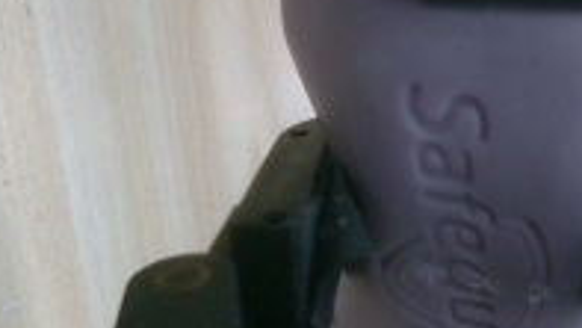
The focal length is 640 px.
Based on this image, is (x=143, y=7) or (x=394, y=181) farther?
(x=143, y=7)

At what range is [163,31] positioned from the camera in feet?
0.718

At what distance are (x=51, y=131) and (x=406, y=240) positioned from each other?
140 millimetres

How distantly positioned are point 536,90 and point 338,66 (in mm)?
21

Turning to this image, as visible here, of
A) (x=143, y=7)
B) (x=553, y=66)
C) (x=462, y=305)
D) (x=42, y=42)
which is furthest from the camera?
(x=143, y=7)

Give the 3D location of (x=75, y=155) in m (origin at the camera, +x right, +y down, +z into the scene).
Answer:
(-0.059, -0.003, 0.195)

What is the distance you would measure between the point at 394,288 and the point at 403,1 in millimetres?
38

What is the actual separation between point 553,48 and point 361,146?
24mm

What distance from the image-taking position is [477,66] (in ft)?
0.202

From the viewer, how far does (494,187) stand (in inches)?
2.72

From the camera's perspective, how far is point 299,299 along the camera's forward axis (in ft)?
0.230

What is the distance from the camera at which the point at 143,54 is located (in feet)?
0.698

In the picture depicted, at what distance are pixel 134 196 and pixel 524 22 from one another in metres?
0.165

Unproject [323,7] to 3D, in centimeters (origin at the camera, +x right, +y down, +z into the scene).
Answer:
(0.3, -1.5, 6.3)

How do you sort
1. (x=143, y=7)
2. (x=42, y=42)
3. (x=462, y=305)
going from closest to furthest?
(x=462, y=305) < (x=42, y=42) < (x=143, y=7)

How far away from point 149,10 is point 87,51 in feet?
0.088

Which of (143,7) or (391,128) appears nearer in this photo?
(391,128)

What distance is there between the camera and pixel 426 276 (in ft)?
0.257

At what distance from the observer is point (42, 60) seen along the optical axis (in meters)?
0.191

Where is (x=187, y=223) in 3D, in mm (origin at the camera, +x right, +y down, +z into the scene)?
(-32, 19, 220)

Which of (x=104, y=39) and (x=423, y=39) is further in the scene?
(x=104, y=39)

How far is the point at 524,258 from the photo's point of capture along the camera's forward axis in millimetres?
75

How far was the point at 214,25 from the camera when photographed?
0.234 meters
